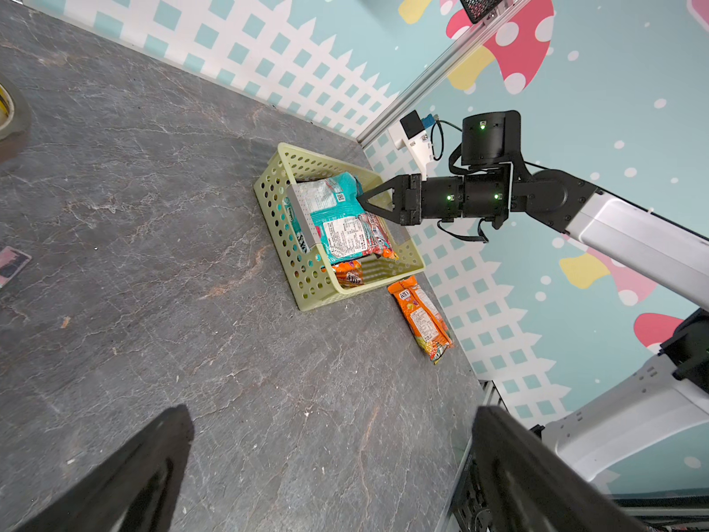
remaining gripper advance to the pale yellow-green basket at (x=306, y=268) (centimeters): 27.3
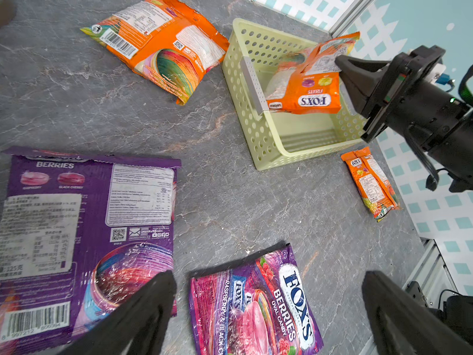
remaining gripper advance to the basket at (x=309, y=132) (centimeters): 36.3
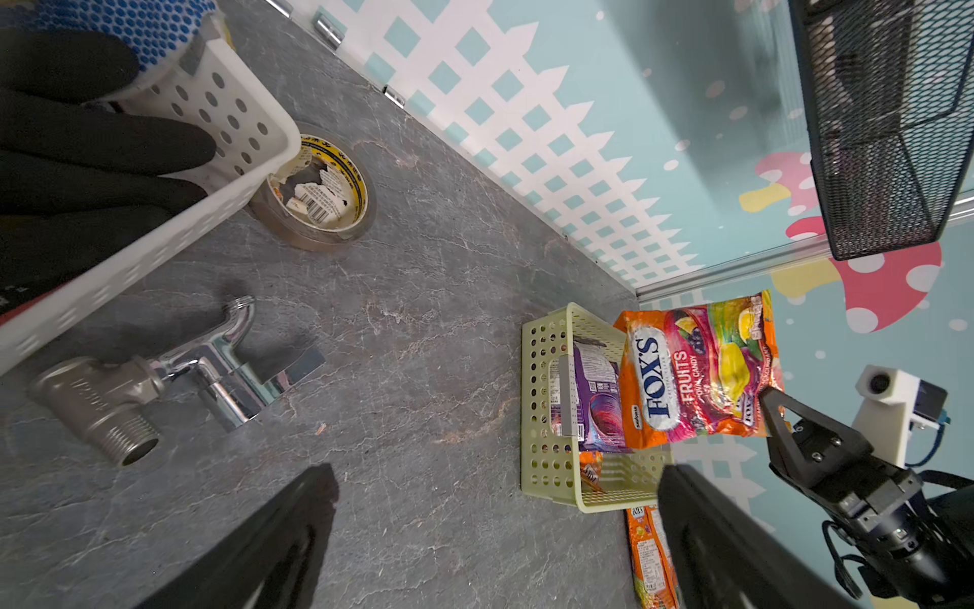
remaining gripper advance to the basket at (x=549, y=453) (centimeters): 19.7
